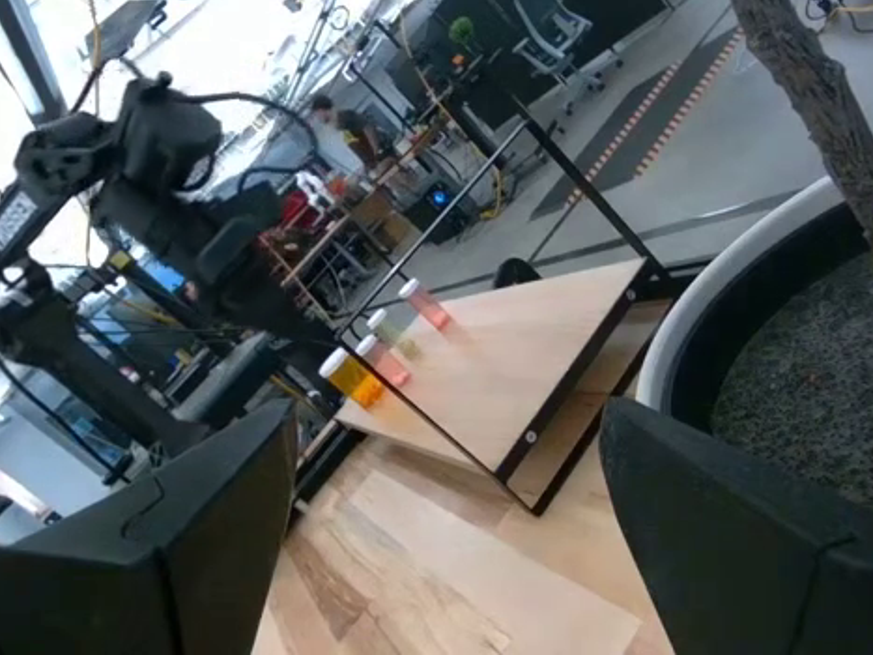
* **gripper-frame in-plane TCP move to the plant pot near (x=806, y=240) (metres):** right by 0.114; up by 0.015
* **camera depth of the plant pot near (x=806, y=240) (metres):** 0.181
